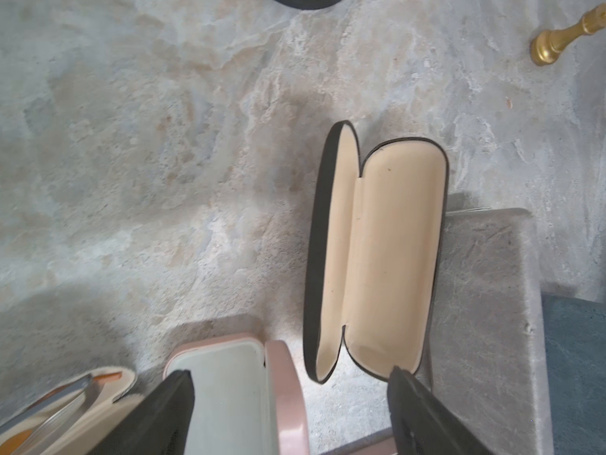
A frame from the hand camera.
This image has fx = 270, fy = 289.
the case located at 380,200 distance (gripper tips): 15.0cm
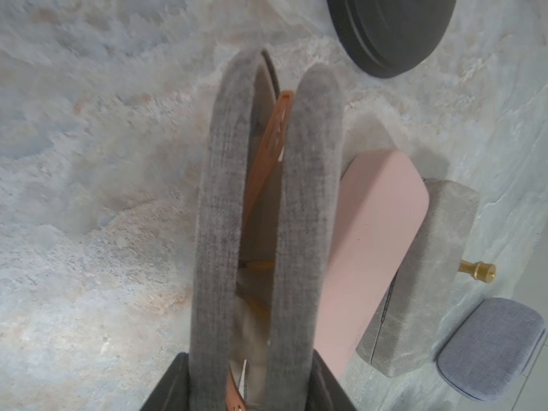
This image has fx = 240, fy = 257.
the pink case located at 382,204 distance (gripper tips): 12.8cm
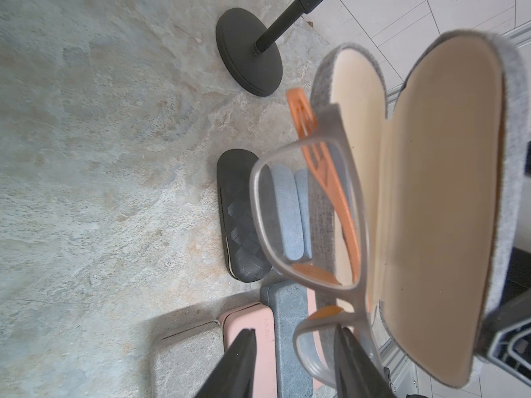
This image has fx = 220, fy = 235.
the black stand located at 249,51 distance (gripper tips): 35.8cm
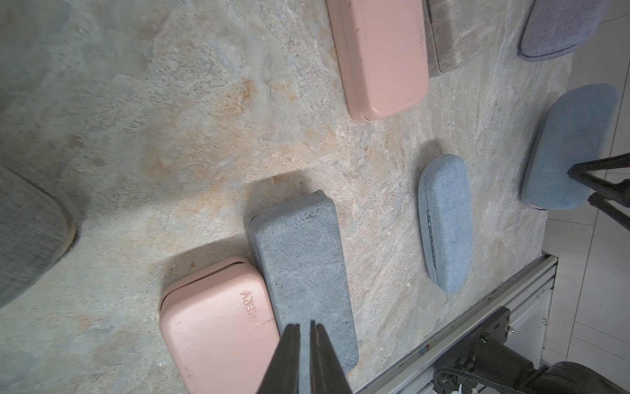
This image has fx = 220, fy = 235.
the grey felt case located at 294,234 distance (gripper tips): 6.7cm
